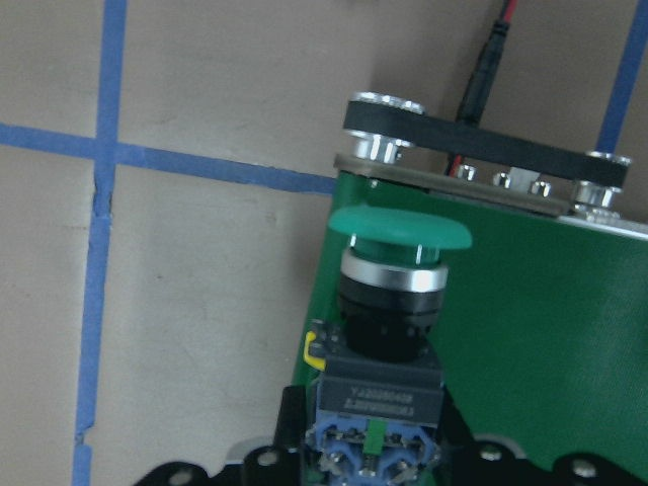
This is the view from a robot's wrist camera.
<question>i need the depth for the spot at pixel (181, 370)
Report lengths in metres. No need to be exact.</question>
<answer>0.24 metres</answer>
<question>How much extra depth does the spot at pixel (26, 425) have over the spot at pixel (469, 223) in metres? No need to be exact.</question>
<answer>0.07 metres</answer>
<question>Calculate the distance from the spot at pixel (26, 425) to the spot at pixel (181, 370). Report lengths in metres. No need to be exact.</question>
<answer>0.09 metres</answer>
